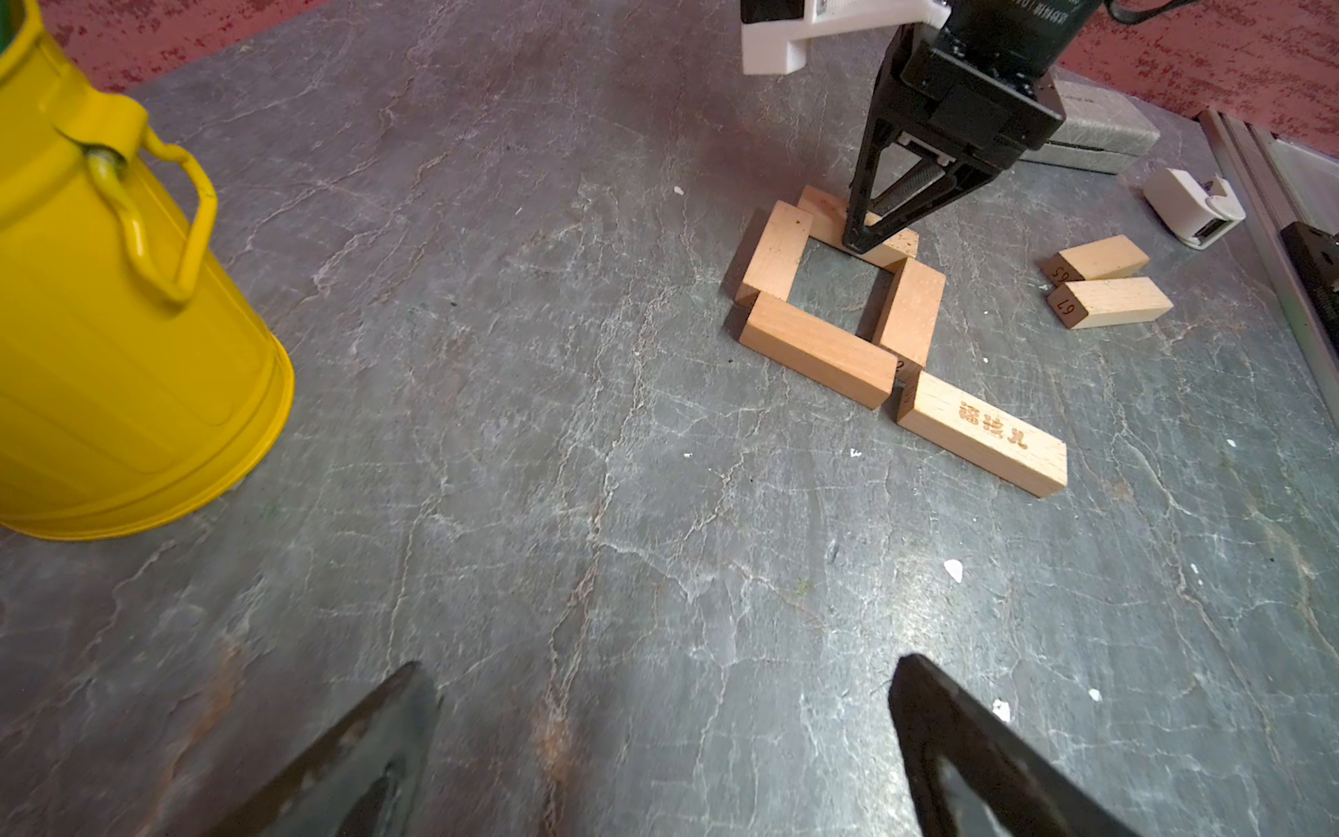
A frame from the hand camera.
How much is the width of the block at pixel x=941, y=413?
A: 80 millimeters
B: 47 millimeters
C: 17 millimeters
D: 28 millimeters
D
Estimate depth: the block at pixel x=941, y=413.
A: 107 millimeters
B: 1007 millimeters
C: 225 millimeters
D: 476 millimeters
C
